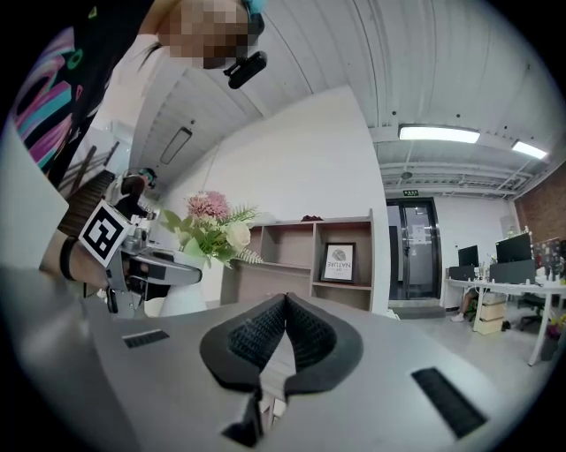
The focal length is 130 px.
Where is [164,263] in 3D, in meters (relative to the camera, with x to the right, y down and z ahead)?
(-0.163, 0.052, 0.143)

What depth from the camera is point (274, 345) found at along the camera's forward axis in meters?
0.082

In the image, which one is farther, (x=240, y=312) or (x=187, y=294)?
(x=187, y=294)

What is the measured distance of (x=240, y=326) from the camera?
0.059 meters

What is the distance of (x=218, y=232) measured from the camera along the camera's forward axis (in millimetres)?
191

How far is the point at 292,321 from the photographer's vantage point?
0.300ft

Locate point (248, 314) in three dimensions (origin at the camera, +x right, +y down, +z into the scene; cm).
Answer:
(-2.2, 5.5, 7.2)

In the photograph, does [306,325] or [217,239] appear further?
[217,239]

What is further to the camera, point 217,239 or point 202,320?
point 217,239

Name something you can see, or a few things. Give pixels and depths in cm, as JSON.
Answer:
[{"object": "flowers", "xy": [213, 227], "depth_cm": 18.4}]

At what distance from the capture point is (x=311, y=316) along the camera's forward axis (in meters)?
0.073

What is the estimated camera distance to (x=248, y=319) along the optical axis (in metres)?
0.066

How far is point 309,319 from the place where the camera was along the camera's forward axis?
0.243 ft

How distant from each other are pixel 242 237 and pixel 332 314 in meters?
0.171

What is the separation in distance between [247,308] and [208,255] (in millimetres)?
149

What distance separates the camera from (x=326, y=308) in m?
0.079

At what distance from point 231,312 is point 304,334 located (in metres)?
0.052
